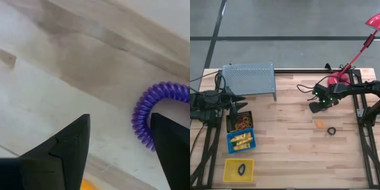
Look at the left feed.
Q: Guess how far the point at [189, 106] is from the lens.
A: 0.106 meters
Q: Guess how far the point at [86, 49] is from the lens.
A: 0.116 meters
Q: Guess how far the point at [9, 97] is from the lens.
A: 0.147 meters
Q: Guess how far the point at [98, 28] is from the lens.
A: 0.109 meters
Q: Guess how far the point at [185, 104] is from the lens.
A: 0.106 meters
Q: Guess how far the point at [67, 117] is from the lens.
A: 0.137 meters
